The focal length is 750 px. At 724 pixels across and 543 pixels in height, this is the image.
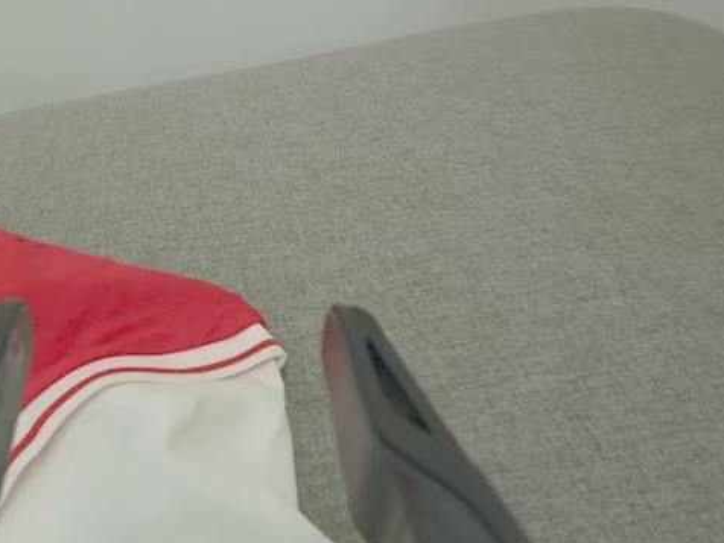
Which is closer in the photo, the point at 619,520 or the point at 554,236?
the point at 619,520

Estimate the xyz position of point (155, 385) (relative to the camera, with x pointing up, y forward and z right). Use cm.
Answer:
(-3.1, 19.4, -5.4)

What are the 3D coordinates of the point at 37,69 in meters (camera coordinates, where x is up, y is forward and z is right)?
(0.160, 0.545, -0.254)

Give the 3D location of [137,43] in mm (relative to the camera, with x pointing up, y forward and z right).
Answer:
(180, 559, -174)

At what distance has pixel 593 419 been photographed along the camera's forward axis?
0.716 feet

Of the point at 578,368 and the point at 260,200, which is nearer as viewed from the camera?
the point at 578,368

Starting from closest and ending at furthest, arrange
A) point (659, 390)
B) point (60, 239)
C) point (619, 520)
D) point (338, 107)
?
1. point (619, 520)
2. point (659, 390)
3. point (60, 239)
4. point (338, 107)

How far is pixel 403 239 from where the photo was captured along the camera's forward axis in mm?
274

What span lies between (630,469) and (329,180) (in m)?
0.149

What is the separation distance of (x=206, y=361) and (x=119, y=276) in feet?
0.156

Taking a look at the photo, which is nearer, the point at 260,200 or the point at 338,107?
the point at 260,200

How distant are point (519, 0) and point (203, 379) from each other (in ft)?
1.769

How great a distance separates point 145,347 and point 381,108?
193 mm

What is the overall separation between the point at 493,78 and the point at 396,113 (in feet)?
0.201

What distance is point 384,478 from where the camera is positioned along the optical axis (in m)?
0.086

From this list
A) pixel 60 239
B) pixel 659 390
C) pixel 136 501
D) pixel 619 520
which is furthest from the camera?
pixel 60 239

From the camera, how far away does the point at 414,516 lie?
8.0 cm

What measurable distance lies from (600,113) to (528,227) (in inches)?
3.91

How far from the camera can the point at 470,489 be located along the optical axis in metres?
0.083

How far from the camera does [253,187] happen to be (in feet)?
0.976

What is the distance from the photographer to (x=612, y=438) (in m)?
0.213

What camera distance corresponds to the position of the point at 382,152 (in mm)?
320

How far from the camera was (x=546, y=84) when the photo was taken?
1.237 feet
